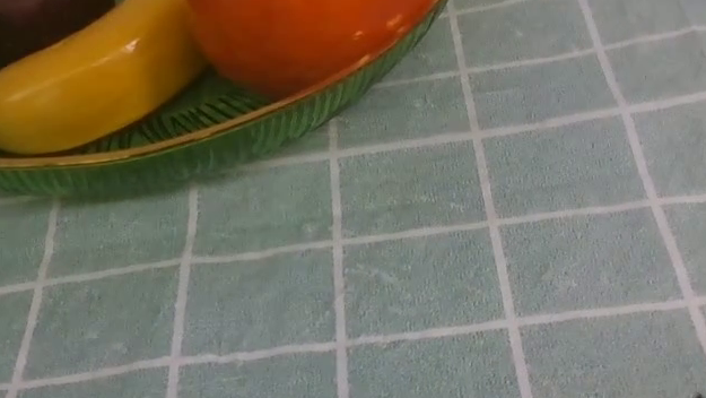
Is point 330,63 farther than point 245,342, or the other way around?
point 330,63

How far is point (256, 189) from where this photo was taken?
34.0 centimetres

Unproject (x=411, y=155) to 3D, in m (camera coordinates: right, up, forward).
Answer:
(0.019, 0.014, 0.340)

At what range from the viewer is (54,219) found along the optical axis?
1.127 feet

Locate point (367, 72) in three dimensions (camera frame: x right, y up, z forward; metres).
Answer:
(0.005, 0.040, 0.328)

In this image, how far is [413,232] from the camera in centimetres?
31.4

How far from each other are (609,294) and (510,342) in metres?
0.03

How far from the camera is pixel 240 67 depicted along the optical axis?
0.33m

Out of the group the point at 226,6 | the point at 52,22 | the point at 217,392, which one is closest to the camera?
the point at 217,392

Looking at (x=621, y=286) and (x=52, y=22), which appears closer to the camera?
(x=621, y=286)

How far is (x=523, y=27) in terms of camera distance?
386 millimetres

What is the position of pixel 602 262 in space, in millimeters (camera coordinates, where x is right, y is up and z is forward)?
(71, -18, 294)

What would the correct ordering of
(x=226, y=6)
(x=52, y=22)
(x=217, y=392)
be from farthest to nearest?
(x=52, y=22) → (x=226, y=6) → (x=217, y=392)

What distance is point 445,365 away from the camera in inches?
10.83

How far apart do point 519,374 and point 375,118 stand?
0.396ft

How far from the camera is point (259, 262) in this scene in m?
0.31

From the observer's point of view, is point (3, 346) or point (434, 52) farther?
point (434, 52)

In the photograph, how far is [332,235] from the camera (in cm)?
31.9

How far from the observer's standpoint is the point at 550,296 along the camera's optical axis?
287 mm

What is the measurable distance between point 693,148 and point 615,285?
63 mm

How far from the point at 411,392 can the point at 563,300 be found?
0.168ft

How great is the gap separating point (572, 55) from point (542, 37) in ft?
0.05

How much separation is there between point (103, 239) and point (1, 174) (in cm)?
3.8
